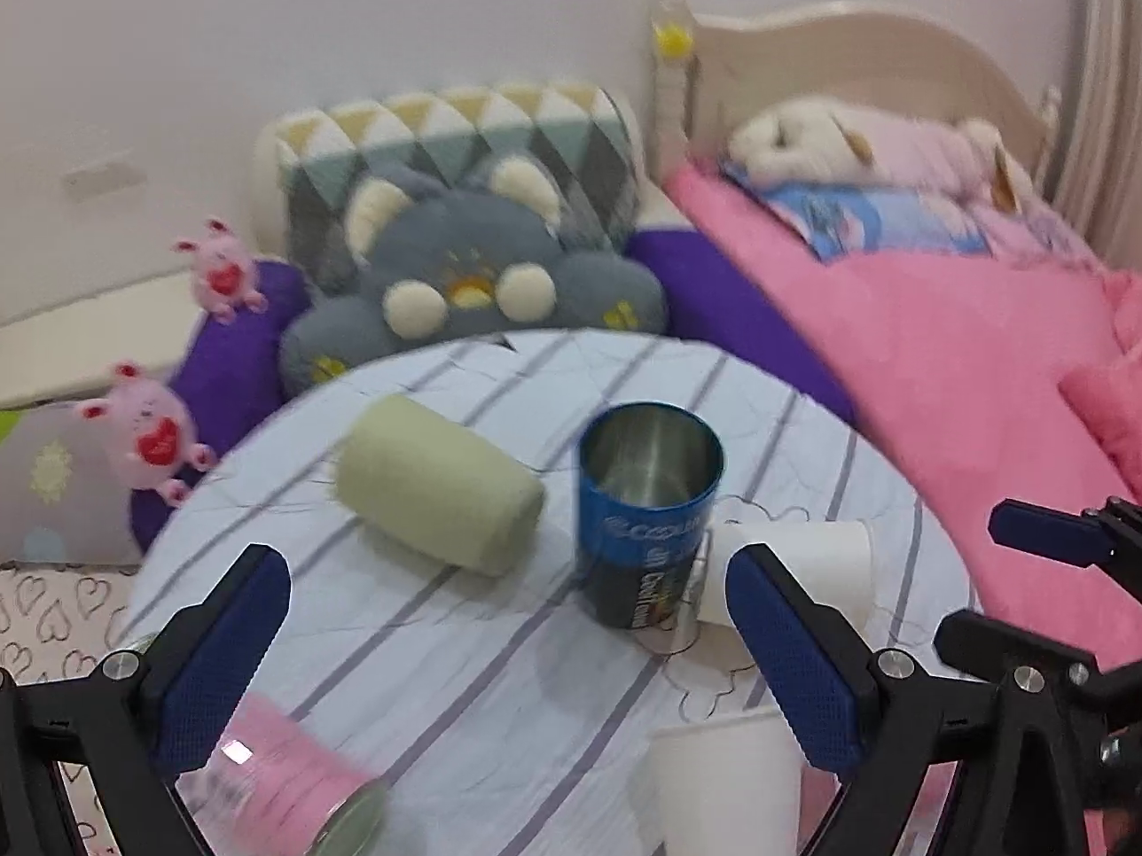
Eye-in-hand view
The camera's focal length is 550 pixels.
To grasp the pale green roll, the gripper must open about 0.073 m.
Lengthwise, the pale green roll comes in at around 0.115 m.
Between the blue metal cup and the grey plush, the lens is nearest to the blue metal cup.
